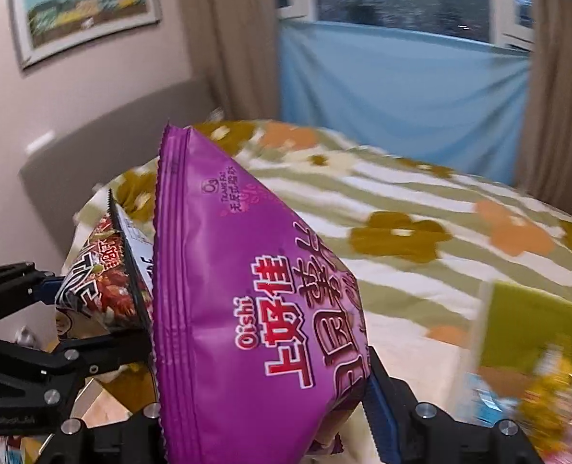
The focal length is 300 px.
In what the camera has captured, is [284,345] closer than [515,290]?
Yes

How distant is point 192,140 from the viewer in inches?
3.72

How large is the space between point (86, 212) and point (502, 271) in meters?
1.195

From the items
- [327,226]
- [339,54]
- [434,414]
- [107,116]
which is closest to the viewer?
[434,414]

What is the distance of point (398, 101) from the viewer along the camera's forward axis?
120.1cm

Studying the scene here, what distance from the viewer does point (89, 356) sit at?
0.103 metres

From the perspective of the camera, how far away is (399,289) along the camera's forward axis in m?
0.597

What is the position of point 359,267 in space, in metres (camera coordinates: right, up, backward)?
(0.172, -0.080, -0.670)

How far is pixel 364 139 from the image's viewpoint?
1389 millimetres

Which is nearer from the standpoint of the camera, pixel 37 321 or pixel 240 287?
pixel 240 287

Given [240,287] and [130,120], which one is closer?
[240,287]

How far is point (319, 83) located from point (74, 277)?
1479 mm

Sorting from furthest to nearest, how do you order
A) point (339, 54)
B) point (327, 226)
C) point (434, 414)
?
point (339, 54)
point (327, 226)
point (434, 414)

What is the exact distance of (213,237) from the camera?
0.080 metres

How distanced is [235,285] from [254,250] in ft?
0.046

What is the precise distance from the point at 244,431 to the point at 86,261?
4.79 inches

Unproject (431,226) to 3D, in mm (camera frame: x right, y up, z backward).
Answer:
(390, 24, -730)

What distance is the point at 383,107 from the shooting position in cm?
125.1

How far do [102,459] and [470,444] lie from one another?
0.360 feet

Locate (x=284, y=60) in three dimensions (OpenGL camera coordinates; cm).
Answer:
(-0.9, 91.0, -136.4)

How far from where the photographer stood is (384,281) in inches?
24.45

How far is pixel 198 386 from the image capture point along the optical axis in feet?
0.193

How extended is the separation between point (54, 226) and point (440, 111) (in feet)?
5.553
